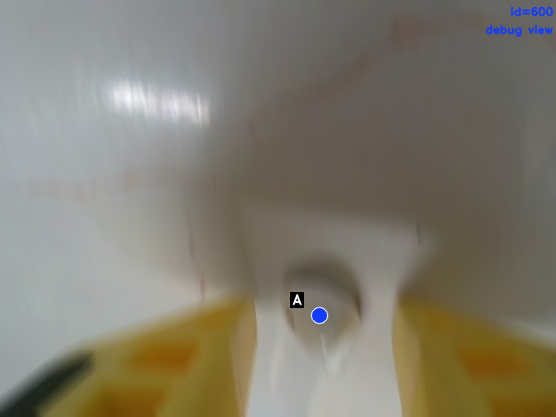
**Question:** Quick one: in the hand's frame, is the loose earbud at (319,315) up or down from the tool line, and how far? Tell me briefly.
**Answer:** Just 7 mm up.

